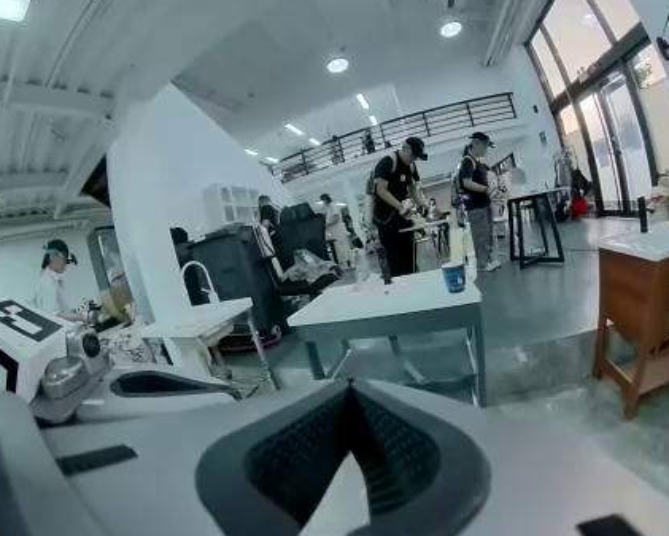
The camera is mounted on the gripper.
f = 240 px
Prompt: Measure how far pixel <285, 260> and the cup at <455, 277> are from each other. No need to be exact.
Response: About 1.9 m.

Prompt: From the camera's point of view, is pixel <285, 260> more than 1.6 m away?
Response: Yes.

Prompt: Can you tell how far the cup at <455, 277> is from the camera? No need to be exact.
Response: About 0.7 m.

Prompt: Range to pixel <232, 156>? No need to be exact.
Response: About 3.9 m.

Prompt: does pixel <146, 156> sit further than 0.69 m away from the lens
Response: Yes.

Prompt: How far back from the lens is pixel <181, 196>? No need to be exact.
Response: About 2.9 m.

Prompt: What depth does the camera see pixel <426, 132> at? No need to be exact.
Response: About 5.6 m.

